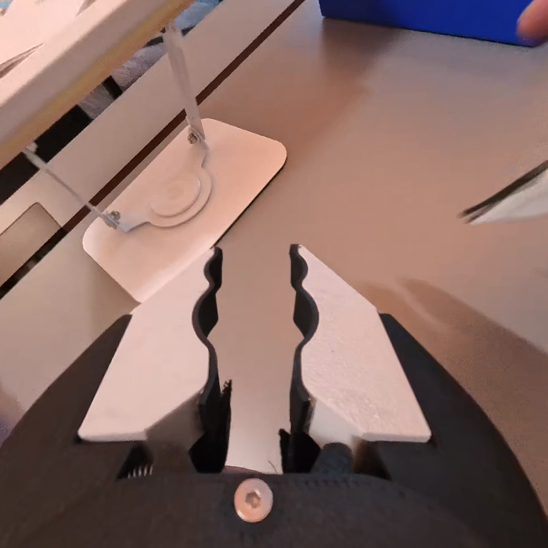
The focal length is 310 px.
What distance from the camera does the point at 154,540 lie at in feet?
0.140

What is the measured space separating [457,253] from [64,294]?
383 millimetres

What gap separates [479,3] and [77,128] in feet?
4.532

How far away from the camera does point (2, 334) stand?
0.332 meters

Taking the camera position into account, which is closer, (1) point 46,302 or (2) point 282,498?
(2) point 282,498

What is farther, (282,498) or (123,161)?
(123,161)

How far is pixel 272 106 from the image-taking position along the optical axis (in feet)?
1.270

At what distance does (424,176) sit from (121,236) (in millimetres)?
313

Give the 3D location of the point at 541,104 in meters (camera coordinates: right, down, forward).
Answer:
(0.227, -0.144, 0.286)

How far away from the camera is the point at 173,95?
1.527 ft

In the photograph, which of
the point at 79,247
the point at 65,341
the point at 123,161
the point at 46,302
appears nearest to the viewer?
the point at 65,341

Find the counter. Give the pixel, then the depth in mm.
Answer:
(408,135), 310 mm

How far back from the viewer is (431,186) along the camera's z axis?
0.278m

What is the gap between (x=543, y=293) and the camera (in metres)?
0.217

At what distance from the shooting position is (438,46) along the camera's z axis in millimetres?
356

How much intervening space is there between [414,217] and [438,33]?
247mm

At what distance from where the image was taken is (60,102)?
195mm

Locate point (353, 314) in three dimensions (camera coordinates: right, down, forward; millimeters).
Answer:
(23, 12, 95)
